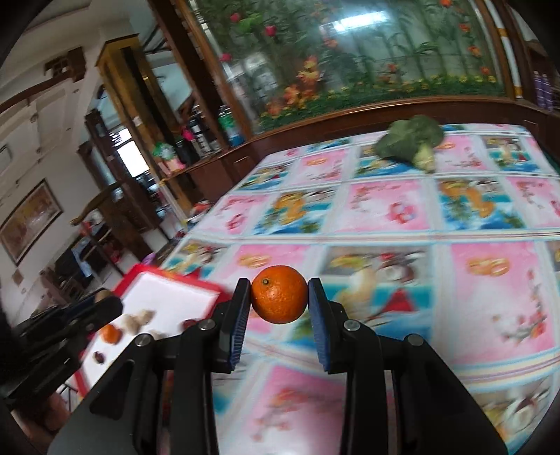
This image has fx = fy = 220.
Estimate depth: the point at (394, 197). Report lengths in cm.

The point at (394, 197) lies at roughly 27.2 cm from the camera.

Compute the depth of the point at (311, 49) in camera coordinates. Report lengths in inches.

Along the camera's viewing axis, the point at (311, 49) is 34.8 in out.

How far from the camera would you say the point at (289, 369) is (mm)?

Looking through the camera, the point at (289, 369) is about 155 mm away.

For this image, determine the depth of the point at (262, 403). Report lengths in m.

The distance from the camera to the point at (262, 403) is 0.136 m.

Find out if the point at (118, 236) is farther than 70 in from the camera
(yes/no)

no

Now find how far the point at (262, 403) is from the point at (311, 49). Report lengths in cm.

The distance separating the point at (311, 49) and the point at (262, 403) is roughly 140.2 cm.

